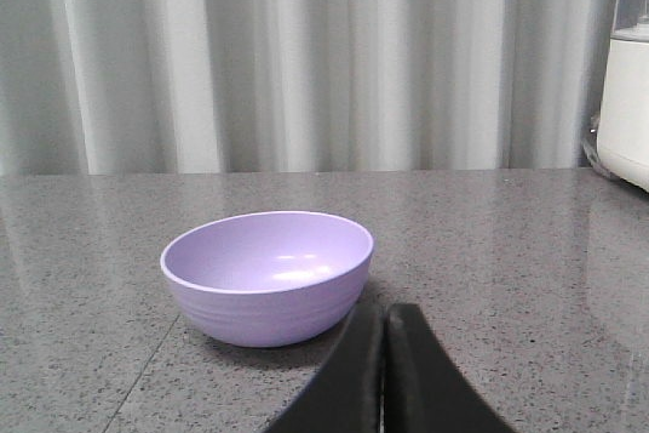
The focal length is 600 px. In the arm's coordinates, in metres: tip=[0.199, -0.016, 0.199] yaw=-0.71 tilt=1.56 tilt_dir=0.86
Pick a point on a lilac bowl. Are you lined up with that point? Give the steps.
Lilac bowl: pixel (257, 278)
Going straight down, the gripper lands: below the picture
Error right in the picture: about -0.090 m
Error up in the picture: about 0.288 m
Picture right, in the arm's axes = (cos(yaw), sin(yaw)) = (cos(-0.71), sin(-0.71)) = (0.758, -0.652)
Picture up, in the arm's axes = (-sin(yaw), cos(yaw)) = (0.652, 0.758)
Move = error right * picture right + error up * picture up = -0.090 * (0.758, -0.652) + 0.288 * (0.652, 0.758) = (0.120, 0.277) m
Goal = tip + move = (0.199, -0.016) + (0.120, 0.277) = (0.319, 0.261) m
Distance to move = sqrt(0.120^2 + 0.277^2) = 0.302 m
Lined up (within 0.02 m)? 0.302 >= 0.02, so no
